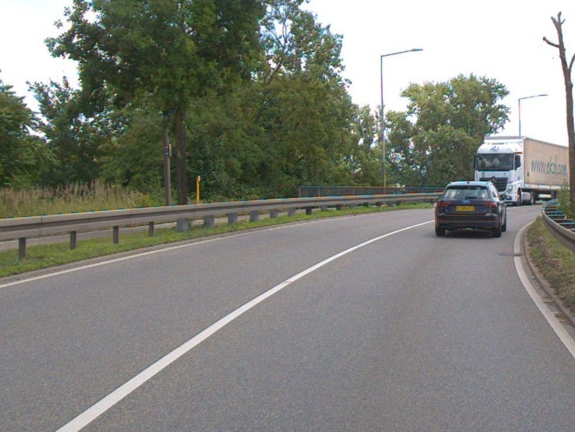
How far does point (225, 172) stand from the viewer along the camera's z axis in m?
38.3

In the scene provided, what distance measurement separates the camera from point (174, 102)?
84.7ft

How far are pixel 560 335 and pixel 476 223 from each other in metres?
14.6

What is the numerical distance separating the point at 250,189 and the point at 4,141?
413 inches

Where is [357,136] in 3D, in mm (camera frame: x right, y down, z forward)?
(4049, -4368, 54504)

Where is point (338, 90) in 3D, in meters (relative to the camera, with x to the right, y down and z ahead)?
(2.56, -6.01, 47.24)

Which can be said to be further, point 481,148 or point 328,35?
point 481,148

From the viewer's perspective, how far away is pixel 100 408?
21.2ft

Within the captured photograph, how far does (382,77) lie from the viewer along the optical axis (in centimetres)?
5541

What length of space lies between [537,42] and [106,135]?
88.6 ft

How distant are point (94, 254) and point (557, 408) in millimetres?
12234

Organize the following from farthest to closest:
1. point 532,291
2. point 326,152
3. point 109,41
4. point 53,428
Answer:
point 326,152
point 109,41
point 532,291
point 53,428

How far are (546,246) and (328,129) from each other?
27695 millimetres

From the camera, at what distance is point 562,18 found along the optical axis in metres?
23.7

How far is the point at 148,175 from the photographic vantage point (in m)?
37.8

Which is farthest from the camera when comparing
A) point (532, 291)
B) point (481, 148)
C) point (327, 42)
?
point (481, 148)

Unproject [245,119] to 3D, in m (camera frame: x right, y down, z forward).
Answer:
(-1.90, -4.19, 43.27)

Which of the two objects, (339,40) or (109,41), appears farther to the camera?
(339,40)

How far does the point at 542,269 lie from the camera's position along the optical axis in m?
15.5

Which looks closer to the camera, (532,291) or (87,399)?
(87,399)

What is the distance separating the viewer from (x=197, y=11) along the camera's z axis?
955 inches

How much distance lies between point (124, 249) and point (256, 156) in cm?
2173

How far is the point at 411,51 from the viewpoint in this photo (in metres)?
54.6
